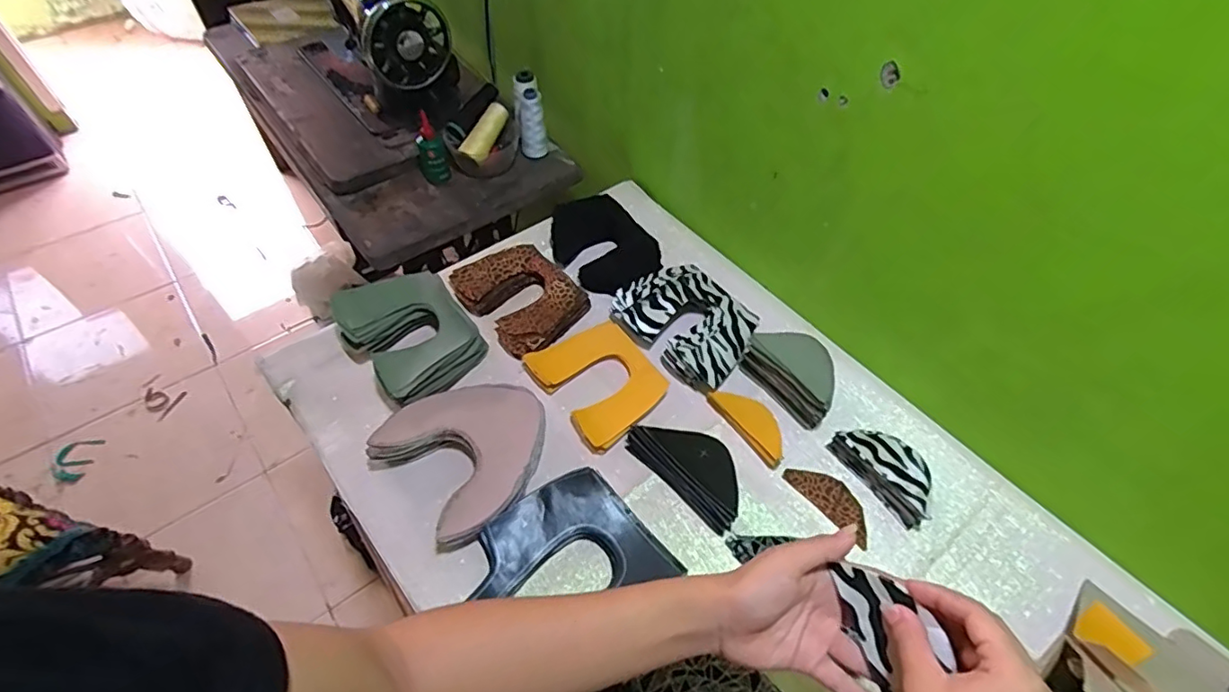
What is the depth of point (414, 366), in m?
0.688
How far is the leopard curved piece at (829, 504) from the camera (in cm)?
64.2
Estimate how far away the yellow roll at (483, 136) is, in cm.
95.2
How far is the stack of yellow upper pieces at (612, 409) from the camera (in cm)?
70.9
